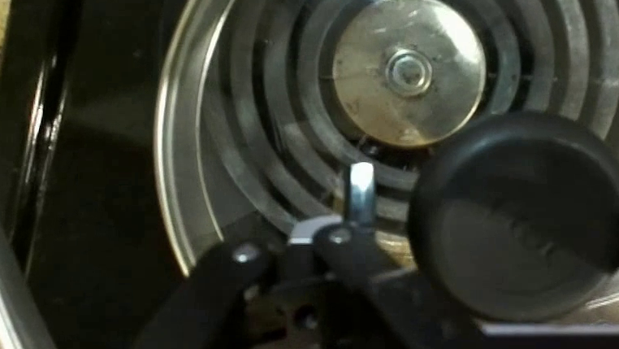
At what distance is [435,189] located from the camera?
0.148 m

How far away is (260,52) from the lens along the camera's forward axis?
0.216 metres

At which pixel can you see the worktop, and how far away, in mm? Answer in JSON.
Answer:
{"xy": [118, 189], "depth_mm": 244}

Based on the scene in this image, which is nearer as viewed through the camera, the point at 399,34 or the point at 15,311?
the point at 15,311

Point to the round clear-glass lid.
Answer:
(491,76)

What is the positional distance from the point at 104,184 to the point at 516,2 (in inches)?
6.65

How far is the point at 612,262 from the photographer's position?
14.3cm

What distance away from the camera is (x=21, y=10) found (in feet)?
0.742

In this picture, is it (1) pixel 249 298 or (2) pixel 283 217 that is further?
(2) pixel 283 217

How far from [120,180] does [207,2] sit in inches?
3.08

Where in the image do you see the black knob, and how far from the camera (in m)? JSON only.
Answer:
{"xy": [521, 216], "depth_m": 0.144}

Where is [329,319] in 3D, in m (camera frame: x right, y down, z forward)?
(0.004, 0.028, 0.116)

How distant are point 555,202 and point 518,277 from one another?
0.021 metres

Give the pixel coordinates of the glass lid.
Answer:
(491, 42)

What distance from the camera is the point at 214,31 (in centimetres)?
21.8

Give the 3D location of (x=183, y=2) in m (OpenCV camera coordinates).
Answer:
(-0.045, -0.062, 0.220)

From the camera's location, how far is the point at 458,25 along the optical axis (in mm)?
197

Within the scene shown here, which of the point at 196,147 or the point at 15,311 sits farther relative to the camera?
the point at 196,147

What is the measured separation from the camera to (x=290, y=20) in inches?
8.33

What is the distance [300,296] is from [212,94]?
123 mm

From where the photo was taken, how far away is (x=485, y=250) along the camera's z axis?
0.147 m
